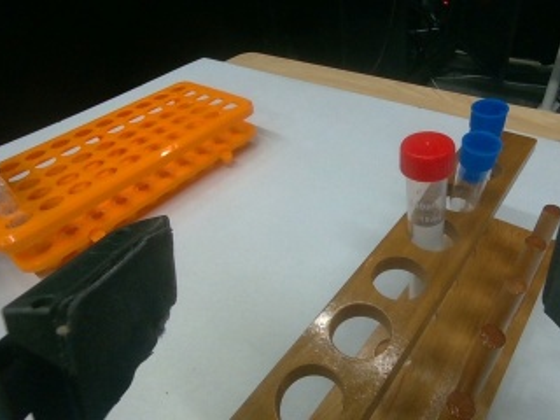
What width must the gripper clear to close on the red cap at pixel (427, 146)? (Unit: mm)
19
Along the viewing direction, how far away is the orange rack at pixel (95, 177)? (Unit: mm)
305
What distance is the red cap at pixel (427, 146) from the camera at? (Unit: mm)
145
